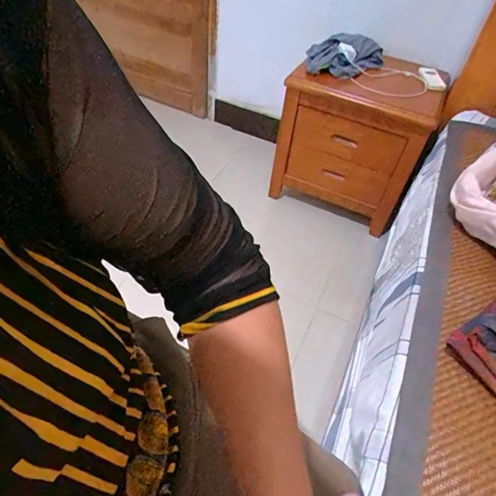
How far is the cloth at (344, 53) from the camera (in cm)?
136.1
